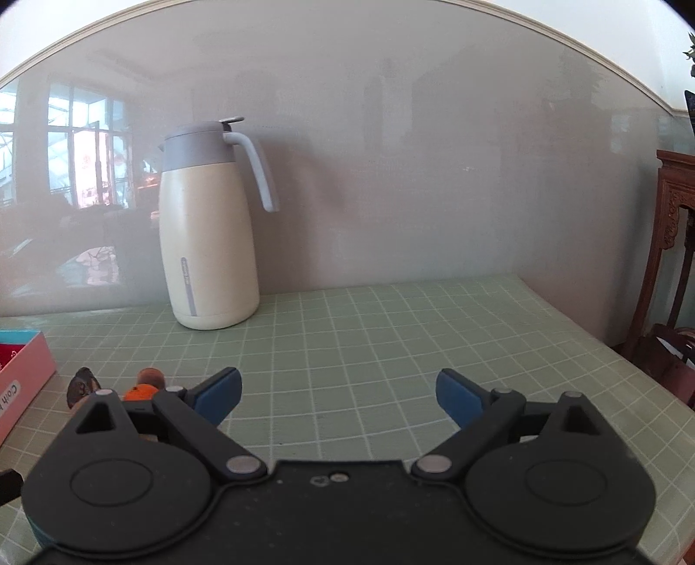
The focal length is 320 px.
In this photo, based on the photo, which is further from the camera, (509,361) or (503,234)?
(503,234)

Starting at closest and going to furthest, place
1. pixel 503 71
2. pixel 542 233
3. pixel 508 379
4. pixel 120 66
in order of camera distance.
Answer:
pixel 508 379, pixel 120 66, pixel 503 71, pixel 542 233

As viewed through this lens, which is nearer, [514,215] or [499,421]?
[499,421]

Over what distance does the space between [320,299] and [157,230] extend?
29.1 centimetres

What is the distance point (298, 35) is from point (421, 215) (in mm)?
362

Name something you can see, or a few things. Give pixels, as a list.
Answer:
- wooden chair [673, 270]

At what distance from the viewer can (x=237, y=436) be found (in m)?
0.234

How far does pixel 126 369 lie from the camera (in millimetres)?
309

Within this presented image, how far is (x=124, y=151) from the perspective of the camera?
403mm

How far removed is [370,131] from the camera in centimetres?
45.4

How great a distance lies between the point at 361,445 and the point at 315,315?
227 millimetres

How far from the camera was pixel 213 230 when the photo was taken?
0.358 meters

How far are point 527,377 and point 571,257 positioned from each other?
18.77 inches

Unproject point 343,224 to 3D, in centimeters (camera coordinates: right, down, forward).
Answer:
(0.4, -11.2, 50.2)

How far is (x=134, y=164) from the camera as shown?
0.415 meters

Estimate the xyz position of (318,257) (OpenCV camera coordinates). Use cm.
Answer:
(-3.5, -6.3, 51.4)

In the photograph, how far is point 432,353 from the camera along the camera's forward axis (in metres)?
0.341

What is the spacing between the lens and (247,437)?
234 millimetres
